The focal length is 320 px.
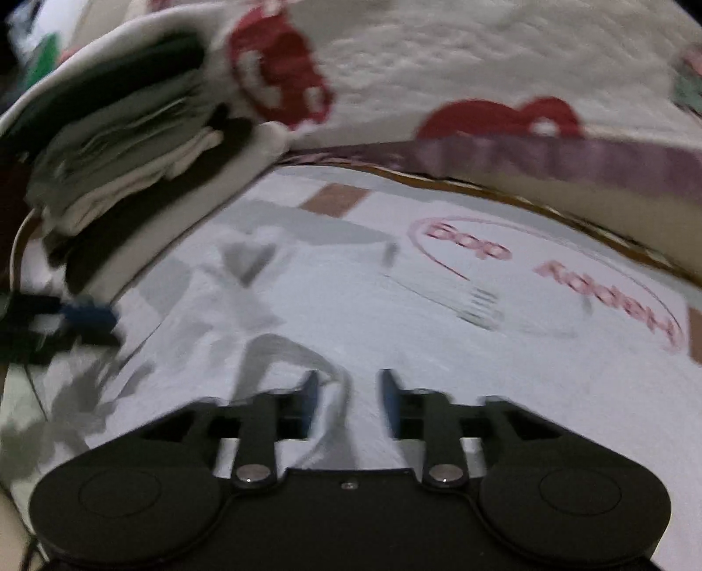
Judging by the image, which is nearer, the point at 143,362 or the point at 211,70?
the point at 143,362

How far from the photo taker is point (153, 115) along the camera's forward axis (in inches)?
11.09

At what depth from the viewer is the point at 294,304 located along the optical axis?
257 mm

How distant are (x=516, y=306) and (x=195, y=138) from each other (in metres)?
0.410

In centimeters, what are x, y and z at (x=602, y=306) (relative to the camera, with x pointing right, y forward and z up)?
(20.1, 19.9, -0.2)

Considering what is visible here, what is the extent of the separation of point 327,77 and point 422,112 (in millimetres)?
150

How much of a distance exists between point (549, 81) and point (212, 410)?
35.8cm

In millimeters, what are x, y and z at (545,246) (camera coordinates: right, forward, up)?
(182, 257, 53)

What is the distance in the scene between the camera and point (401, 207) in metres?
0.334

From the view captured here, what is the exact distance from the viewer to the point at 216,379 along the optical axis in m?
0.219

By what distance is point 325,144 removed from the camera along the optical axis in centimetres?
46.5

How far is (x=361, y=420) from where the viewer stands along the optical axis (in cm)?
16.8

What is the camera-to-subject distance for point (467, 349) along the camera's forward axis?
0.665 ft

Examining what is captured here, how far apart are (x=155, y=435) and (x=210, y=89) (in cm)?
43.1

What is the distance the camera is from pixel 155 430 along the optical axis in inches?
2.67

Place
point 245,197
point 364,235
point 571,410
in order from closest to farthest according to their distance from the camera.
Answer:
point 571,410 → point 364,235 → point 245,197

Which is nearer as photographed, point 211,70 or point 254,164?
point 211,70

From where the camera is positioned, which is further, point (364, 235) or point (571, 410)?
point (364, 235)

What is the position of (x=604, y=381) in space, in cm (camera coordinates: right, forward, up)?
(17.1, 16.2, -5.1)

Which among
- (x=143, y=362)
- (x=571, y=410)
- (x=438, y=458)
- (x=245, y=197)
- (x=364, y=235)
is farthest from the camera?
(x=245, y=197)

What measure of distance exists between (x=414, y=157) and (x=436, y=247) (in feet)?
0.578

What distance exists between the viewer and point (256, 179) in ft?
1.517
